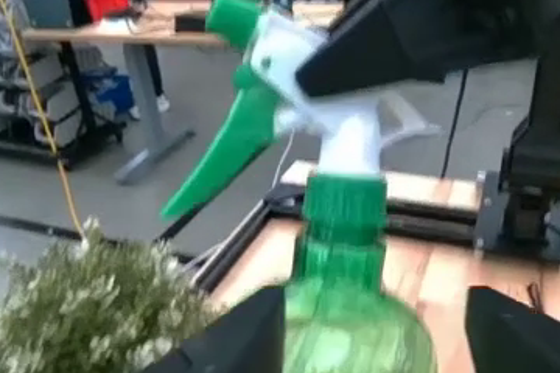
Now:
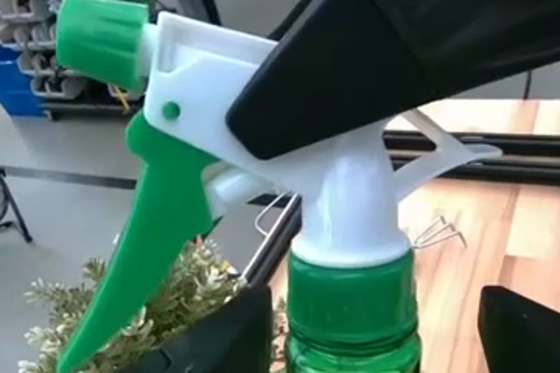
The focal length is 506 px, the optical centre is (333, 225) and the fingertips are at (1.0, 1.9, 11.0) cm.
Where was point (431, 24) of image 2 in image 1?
[415, 39]
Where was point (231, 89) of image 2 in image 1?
[299, 57]
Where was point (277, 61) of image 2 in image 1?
[334, 47]
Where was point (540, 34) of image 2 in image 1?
[468, 54]
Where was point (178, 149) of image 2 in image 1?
[263, 88]
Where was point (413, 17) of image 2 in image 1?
[407, 34]
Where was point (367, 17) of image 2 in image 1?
[388, 31]
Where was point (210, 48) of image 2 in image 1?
[290, 33]
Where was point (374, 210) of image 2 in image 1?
[368, 149]
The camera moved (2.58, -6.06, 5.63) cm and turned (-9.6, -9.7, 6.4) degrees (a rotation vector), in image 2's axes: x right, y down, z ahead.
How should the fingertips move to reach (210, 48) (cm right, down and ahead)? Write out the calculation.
In image 1: (290, 33)
Lens distortion: small
Corrected for the turn = (290, 33) rotated by (9.6, 9.7, -6.4) degrees = (348, -69)
Disparity in x = 348 − 210 = 138 px
Pixels from centre = 348 − 333 = 15 px
Depth = (focal length × move right − pixels from centre × move ahead) ÷ disparity = (506 × 2.58 − 15 × 5.63) ÷ 138 = (1305.48 − 84.45) ÷ 138 = 1221.03 ÷ 138 = 8.8 cm
Right of the camera = (x − centre x) × depth ÷ focal length = (210 − 333) × 8.8 ÷ 506 = -2.1 cm
Down from the camera = (y − centre y) × depth ÷ focal length = (48 − 225) × 8.8 ÷ 506 = -3.1 cm
Offset = (right, down, depth) − fingertips = (-2.1, -3.1, 8.8) − (1.0, 1.9, 11.0) = (-3.1, -5.0, -2.2) cm
Would the fingertips close on that exact spot? no
